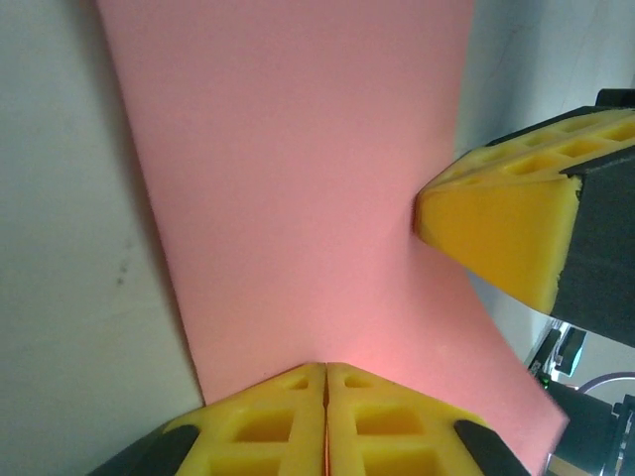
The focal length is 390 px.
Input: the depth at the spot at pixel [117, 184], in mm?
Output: 51 millimeters
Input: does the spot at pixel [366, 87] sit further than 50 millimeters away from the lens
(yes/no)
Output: yes
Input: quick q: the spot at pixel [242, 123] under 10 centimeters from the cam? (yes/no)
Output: yes
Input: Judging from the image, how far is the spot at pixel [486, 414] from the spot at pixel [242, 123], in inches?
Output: 9.4 inches
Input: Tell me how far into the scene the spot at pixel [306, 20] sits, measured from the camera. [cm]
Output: 6.7 centimeters
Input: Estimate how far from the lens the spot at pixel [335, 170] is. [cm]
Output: 8.3 centimeters
